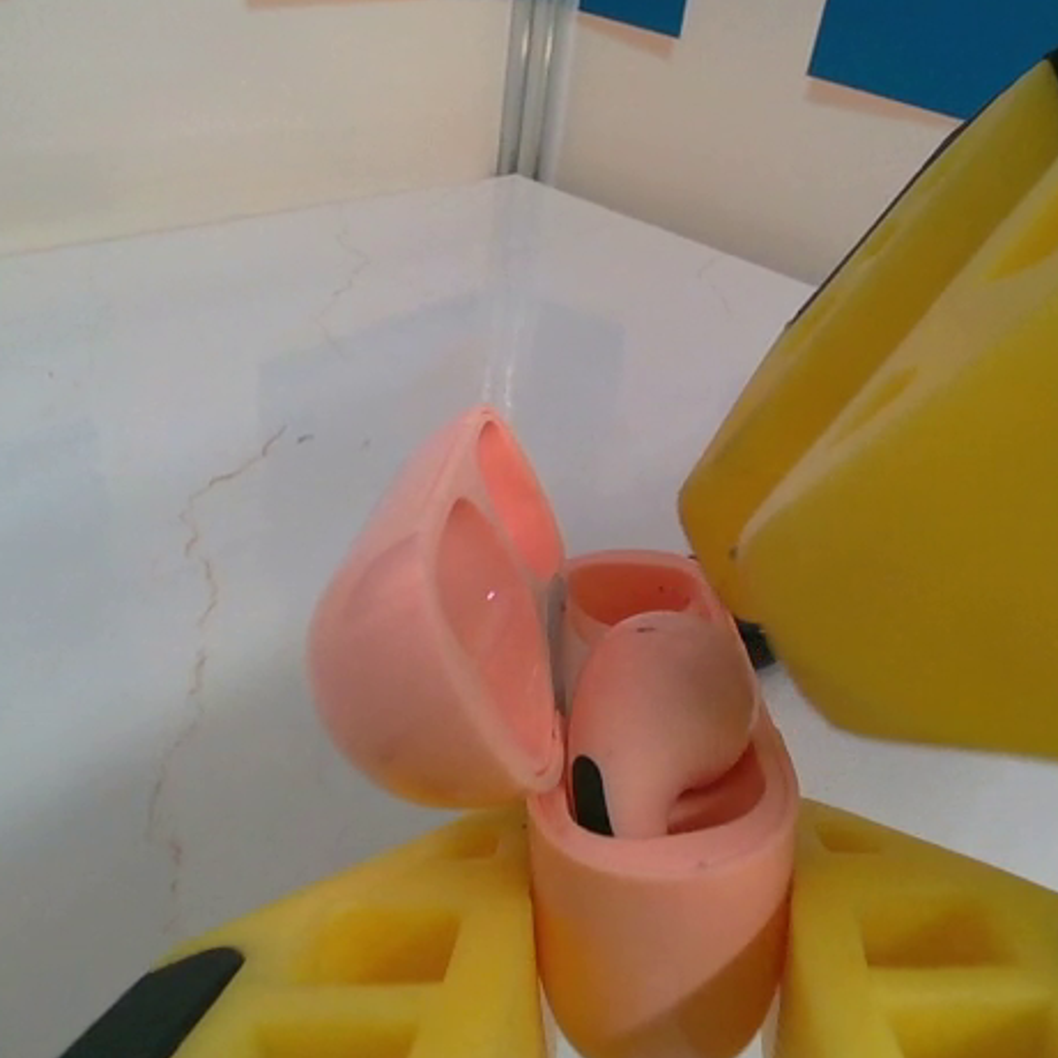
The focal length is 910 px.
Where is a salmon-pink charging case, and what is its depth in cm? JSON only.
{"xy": [658, 932], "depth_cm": 6.3}
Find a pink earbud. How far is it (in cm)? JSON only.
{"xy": [663, 709], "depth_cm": 7.4}
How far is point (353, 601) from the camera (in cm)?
6.3
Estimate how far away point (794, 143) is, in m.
0.682
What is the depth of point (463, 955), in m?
0.061
